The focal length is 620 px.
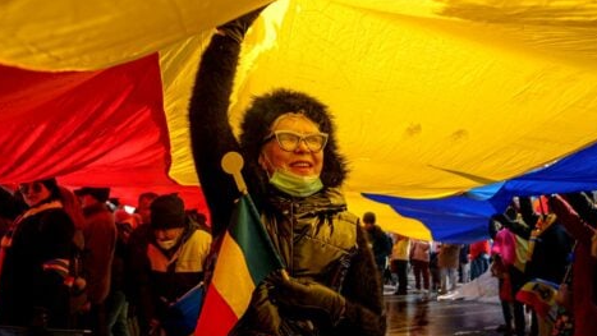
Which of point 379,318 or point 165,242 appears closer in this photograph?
point 379,318

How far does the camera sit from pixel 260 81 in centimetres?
311

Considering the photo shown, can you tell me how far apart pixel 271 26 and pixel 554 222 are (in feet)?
17.5

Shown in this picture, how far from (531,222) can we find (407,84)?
4726 millimetres

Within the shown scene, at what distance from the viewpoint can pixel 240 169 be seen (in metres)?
2.03

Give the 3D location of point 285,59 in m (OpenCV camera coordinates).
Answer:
(-0.06, -0.51, 2.94)

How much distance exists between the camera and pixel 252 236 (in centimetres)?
180

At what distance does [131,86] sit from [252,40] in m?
0.59

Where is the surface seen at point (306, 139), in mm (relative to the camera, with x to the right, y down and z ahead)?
(24, -94, 2101)

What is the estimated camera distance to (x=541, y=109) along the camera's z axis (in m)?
3.20

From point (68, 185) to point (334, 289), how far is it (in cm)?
483

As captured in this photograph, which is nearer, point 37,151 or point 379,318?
point 379,318

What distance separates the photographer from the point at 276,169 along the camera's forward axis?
6.88ft

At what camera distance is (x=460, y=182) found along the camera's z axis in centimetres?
444

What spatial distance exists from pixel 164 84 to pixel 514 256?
21.3ft

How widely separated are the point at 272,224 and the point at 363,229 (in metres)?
0.35

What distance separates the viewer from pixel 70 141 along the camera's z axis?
2.93m

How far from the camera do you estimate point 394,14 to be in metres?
2.30

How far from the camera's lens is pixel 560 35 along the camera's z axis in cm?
222

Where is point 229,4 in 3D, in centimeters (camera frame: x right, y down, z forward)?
(-17, -39, 148)

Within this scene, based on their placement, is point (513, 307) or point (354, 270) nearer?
point (354, 270)

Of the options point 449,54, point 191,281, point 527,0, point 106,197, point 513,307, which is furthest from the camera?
point 513,307

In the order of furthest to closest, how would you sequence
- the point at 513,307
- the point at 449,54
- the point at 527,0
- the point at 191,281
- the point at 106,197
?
the point at 513,307
the point at 106,197
the point at 191,281
the point at 449,54
the point at 527,0
